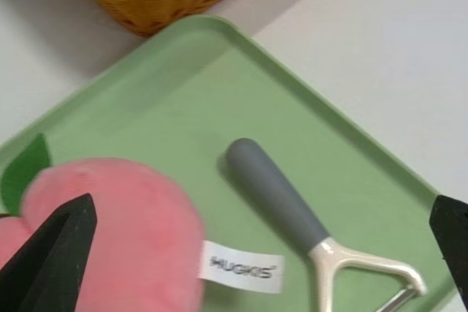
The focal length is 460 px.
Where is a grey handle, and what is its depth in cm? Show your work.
Location: (253, 167)
Endpoints: (232, 143), (317, 244)
Size in the image = √((317 - 232)² + (244 - 143)²) = 132 px
Real size ≈ 8.3 cm
Distance from the camera = focal length · real size / size in the image = 460 · 8.3 / 132 = 28.9 cm
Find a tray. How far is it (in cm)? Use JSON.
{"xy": [197, 91], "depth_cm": 33.1}
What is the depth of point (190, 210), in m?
0.23
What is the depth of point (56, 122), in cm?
33.0
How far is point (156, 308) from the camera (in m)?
0.20
